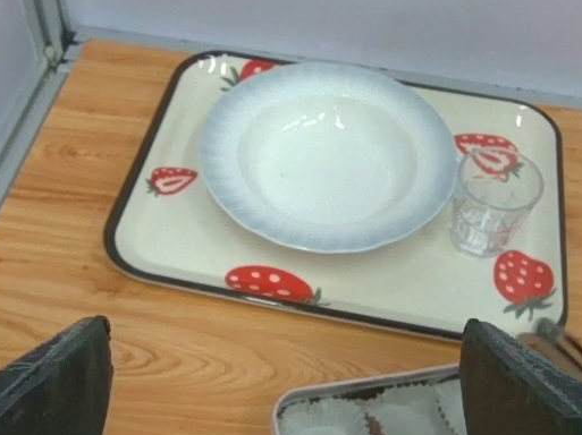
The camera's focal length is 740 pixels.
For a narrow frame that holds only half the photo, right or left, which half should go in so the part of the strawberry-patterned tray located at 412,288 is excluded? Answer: left
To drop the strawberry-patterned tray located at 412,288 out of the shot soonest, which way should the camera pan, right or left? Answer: left
